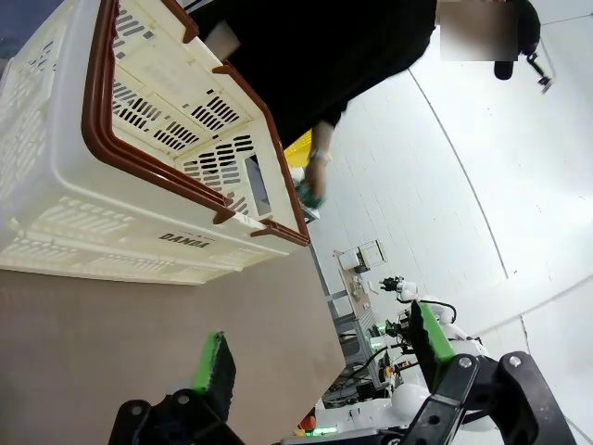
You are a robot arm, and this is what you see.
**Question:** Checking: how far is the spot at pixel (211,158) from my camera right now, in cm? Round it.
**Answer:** 53cm

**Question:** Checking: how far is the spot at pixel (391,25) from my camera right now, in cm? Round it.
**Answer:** 74cm

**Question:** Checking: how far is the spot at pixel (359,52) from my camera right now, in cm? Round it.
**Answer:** 78cm

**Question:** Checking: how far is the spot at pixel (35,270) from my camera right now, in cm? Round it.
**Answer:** 26cm

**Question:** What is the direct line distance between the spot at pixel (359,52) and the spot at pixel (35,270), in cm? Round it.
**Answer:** 84cm

